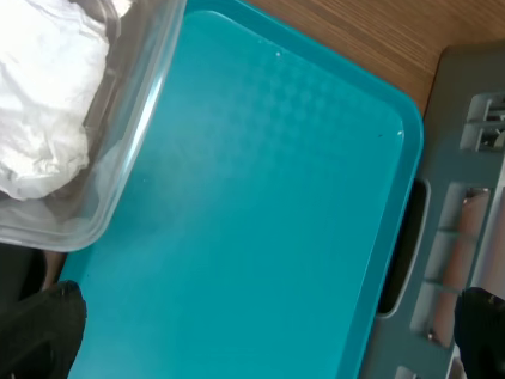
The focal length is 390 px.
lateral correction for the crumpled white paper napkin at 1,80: left by 16.3 centimeters
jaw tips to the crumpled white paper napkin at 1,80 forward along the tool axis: 16.0 centimeters
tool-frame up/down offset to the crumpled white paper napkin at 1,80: up by 1.6 centimeters
